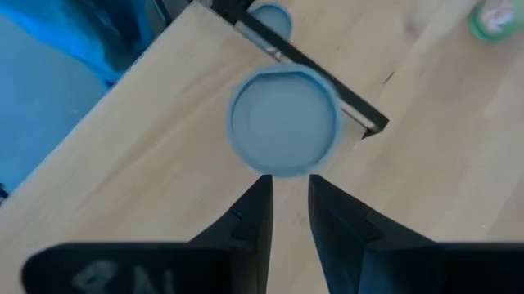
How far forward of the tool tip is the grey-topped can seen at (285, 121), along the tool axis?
4.5 cm
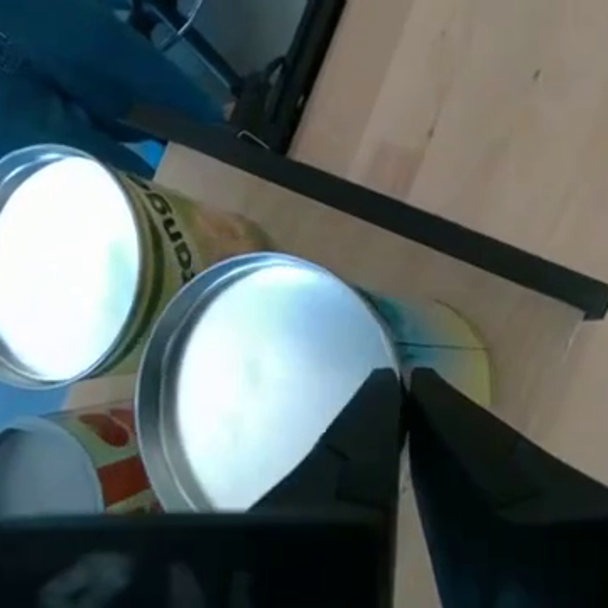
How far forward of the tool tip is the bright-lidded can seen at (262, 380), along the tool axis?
2.0 cm
